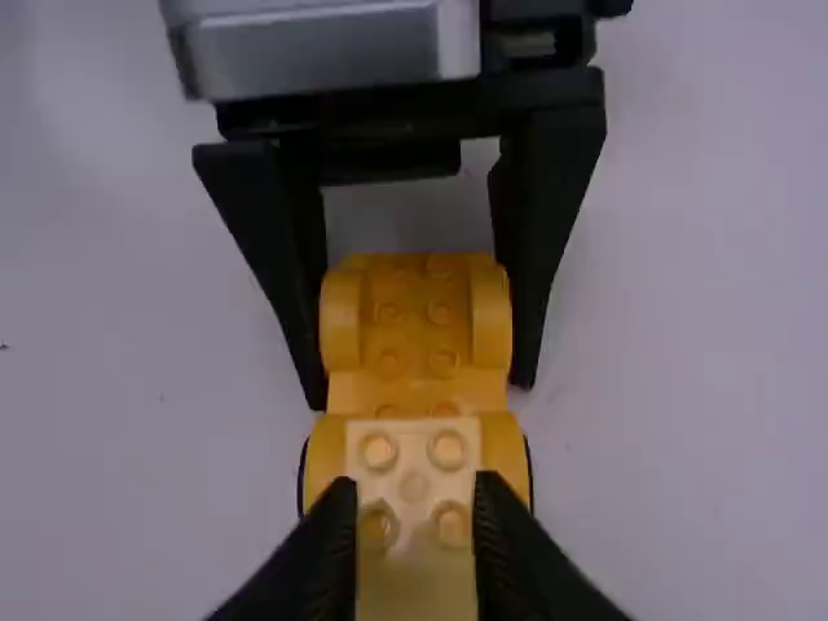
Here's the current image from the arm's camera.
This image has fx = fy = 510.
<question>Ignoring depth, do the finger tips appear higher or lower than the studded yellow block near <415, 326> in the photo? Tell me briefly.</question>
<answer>In the photo, the finger tips appear lower than the studded yellow block near <415, 326>.</answer>
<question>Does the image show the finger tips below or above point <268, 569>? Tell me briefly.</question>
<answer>The finger tips appear above point <268, 569> in the image.</answer>
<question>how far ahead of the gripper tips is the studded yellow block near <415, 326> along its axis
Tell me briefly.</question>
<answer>6.4 cm forward.</answer>
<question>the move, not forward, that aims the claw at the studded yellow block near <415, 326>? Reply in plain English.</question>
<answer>0.1 cm to the left and 0.4 cm up, then it's aligned.</answer>
